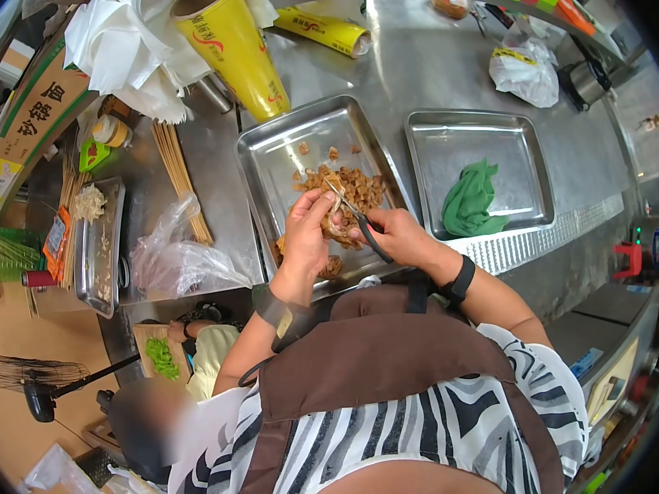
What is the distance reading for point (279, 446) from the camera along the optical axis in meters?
0.15

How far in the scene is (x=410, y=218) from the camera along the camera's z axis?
343 mm

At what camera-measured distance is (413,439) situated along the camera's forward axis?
0.449 ft

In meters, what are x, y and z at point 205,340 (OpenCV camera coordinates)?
(-0.318, 0.247, 0.570)

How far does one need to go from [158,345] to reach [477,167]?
1414mm

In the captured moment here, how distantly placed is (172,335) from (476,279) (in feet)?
3.40

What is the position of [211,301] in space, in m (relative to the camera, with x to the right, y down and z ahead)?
(-0.645, 0.305, 1.273)

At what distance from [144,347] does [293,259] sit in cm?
115.4

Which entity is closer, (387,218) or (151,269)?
(387,218)

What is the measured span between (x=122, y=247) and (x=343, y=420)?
710mm

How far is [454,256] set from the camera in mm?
319

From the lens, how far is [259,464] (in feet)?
0.43

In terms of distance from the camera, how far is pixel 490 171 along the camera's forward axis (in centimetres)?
47.1

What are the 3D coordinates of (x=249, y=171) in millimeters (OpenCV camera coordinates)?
(-170, -161, 509)

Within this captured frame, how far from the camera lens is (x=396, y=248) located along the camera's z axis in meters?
0.33

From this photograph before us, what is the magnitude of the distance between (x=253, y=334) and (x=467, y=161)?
1.821 feet

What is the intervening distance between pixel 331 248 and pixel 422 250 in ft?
0.75

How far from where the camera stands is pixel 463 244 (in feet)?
4.39

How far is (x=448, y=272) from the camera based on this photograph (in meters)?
0.32
